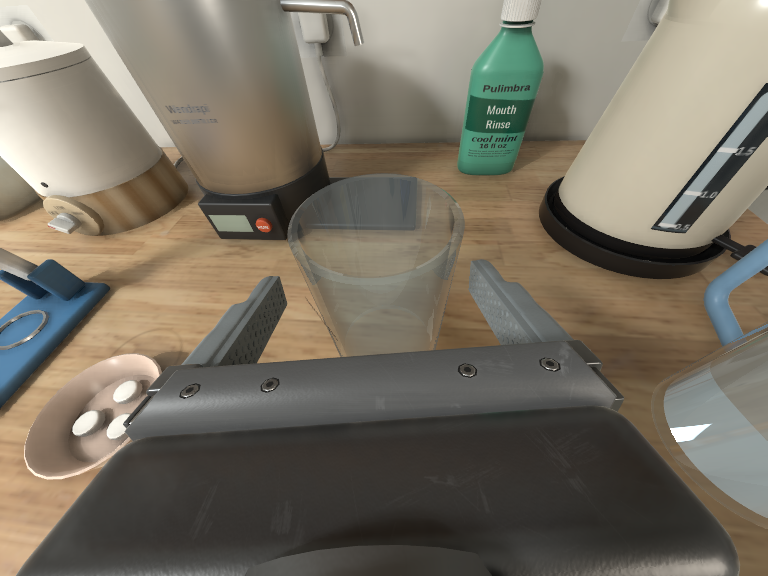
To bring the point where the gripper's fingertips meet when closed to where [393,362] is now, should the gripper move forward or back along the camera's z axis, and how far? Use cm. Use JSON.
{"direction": "back", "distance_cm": 9.0}

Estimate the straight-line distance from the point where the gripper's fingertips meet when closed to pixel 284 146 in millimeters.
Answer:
221

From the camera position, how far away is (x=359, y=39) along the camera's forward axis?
255 millimetres

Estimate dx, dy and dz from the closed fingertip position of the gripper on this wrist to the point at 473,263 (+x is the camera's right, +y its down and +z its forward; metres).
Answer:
(0.055, -0.011, -0.010)

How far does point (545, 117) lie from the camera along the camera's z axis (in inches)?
18.29

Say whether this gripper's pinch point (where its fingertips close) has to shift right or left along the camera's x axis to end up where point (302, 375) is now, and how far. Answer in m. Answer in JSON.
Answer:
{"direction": "left", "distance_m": 0.017}

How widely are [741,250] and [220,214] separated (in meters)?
0.52

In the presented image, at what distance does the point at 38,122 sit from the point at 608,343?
0.61 meters

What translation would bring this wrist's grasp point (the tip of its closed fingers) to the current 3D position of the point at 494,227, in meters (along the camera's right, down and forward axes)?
(0.145, -0.074, 0.185)

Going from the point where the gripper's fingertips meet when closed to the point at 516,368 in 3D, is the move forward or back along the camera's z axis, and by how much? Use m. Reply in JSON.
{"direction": "back", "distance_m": 0.095}

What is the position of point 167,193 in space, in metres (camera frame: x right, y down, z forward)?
(-0.319, -0.139, 0.405)

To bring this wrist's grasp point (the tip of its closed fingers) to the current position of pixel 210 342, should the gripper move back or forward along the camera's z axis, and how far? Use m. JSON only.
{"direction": "back", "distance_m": 0.056}

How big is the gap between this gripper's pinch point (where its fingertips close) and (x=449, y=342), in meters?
0.12

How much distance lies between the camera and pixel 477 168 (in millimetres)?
417

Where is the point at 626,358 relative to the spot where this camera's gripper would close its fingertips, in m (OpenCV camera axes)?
(0.210, 0.063, 0.069)

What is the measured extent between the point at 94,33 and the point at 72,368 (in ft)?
1.76

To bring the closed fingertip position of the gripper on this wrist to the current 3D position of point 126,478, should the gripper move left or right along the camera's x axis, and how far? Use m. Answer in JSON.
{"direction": "left", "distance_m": 0.044}

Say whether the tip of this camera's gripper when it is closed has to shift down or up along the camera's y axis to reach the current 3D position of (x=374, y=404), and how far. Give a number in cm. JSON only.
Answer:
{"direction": "down", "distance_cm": 3.0}

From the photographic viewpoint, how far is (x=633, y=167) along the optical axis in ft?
0.80

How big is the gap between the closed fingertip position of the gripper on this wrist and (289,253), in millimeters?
212
